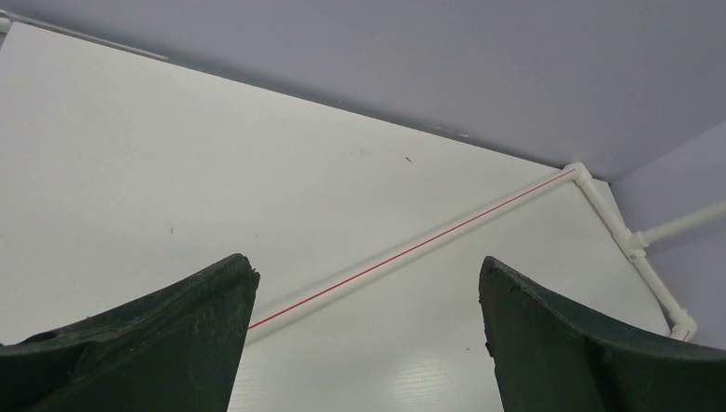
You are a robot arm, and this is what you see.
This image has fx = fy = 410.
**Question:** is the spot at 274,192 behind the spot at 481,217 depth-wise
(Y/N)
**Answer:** N

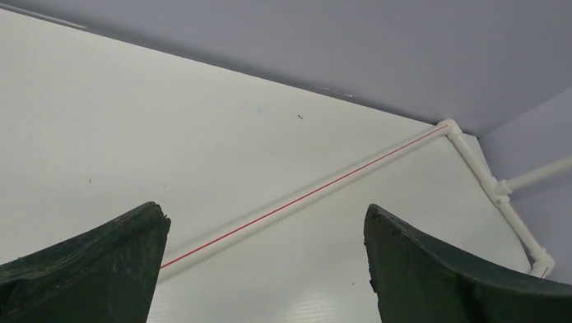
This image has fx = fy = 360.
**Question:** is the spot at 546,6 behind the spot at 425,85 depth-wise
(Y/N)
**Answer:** N

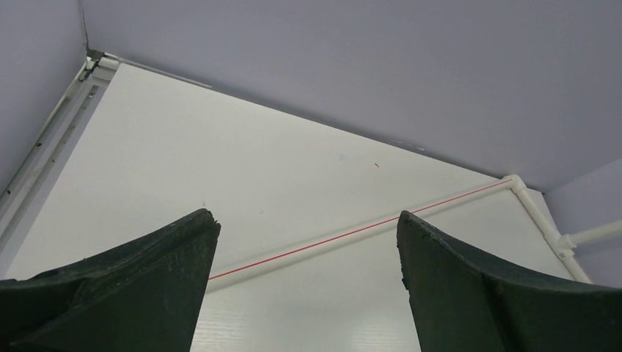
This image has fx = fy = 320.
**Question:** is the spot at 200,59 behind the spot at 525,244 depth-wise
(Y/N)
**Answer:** N

